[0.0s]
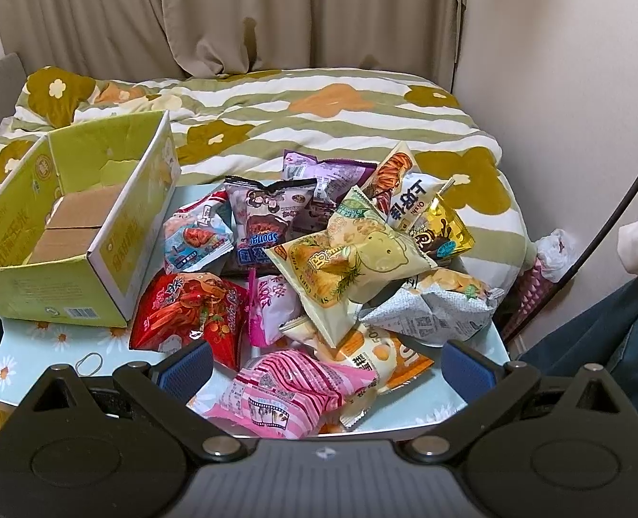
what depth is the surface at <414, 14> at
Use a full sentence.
The surface at <414, 14> has a depth from the camera of 121.8 centimeters.
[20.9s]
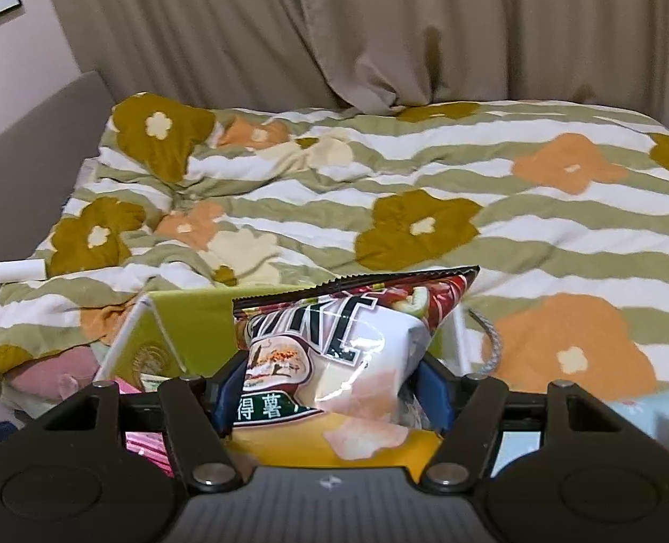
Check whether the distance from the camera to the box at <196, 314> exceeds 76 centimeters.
No.
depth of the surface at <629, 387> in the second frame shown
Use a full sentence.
Measured from the camera, the surface at <629, 387> in the second frame shown is 43.6 centimeters away.
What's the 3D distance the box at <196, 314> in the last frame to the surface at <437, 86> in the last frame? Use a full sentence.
The straight-line distance between the box at <196, 314> in the last frame and the surface at <437, 86> in the last frame is 111.7 centimeters.
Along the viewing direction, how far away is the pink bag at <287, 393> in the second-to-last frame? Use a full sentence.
The estimated depth of the pink bag at <287, 393> in the second-to-last frame from the camera is 26.4 centimeters.
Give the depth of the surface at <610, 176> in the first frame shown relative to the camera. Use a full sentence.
The distance between the lens and the surface at <610, 176> in the first frame shown is 62.9 centimeters.
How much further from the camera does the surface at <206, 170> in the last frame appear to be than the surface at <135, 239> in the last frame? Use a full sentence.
Depth-wise, the surface at <206, 170> in the last frame exceeds the surface at <135, 239> in the last frame by 13.7 centimeters.
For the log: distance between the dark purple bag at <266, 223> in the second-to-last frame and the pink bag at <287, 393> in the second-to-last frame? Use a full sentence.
The real-world distance between the dark purple bag at <266, 223> in the second-to-last frame and the pink bag at <287, 393> in the second-to-last frame is approximately 19.2 centimeters.
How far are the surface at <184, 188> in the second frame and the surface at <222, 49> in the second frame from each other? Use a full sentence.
The segment joining the surface at <184, 188> in the second frame and the surface at <222, 49> in the second frame has a length of 55.8 centimeters.
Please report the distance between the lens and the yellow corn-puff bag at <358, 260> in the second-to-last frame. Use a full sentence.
Measured from the camera, the yellow corn-puff bag at <358, 260> in the second-to-last frame is 30.1 centimeters away.
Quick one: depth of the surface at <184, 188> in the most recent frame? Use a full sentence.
The camera is separated from the surface at <184, 188> in the most recent frame by 100.6 centimeters.
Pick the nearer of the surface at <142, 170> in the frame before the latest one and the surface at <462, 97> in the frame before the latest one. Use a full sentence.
Looking at the surface at <142, 170> in the frame before the latest one and the surface at <462, 97> in the frame before the latest one, the camera sits closer to the surface at <142, 170> in the frame before the latest one.
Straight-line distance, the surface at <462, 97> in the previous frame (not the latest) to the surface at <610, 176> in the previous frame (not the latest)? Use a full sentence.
As the crow flies, the surface at <462, 97> in the previous frame (not the latest) to the surface at <610, 176> in the previous frame (not the latest) is 88.0 centimeters.
